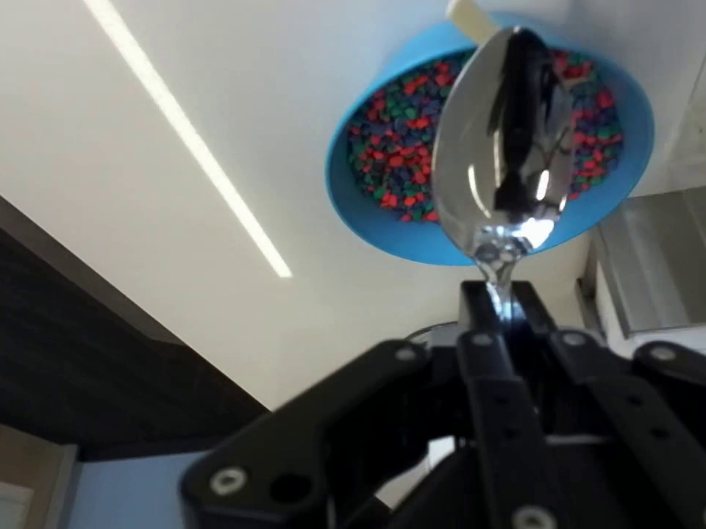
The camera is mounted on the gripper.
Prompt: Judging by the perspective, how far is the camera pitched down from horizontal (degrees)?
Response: 33 deg

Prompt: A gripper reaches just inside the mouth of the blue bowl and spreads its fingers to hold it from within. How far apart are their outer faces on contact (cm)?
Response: 16.4 cm

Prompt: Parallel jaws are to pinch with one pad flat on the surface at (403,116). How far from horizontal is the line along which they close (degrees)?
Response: 67 deg

